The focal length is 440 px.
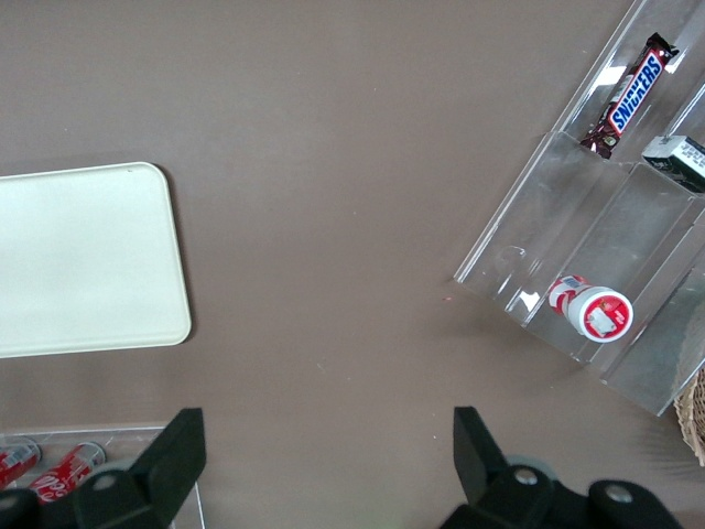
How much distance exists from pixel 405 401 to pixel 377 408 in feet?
0.142

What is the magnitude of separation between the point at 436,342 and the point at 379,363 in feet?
0.286

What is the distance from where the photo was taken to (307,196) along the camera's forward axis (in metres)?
0.590

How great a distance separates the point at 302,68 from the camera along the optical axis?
0.560 meters

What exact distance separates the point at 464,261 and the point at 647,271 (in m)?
0.231

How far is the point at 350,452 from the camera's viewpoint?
25.90 inches

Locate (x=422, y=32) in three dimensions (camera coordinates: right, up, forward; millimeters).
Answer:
(78, 284, 545)

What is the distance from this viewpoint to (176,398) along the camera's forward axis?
0.659 meters

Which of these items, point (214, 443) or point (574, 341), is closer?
point (574, 341)

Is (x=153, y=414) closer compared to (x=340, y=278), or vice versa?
(x=340, y=278)

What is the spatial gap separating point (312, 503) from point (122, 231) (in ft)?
1.614

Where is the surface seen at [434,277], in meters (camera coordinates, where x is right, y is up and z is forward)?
(0.103, -0.022, 0.600)

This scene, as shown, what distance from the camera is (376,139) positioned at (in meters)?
0.570

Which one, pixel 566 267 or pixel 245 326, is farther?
pixel 245 326

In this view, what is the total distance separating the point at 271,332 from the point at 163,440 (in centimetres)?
51.7

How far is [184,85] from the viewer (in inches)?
22.59

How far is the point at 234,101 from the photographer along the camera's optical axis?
1.879ft

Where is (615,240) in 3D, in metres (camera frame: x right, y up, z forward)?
(0.334, 0.027, 0.574)

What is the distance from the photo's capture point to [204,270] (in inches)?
24.27

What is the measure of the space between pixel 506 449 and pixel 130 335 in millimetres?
574

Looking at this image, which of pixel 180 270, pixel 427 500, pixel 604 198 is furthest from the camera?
pixel 427 500

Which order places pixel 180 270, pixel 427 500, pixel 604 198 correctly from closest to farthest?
pixel 604 198 → pixel 180 270 → pixel 427 500

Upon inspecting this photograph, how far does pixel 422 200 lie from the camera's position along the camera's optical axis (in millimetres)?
582
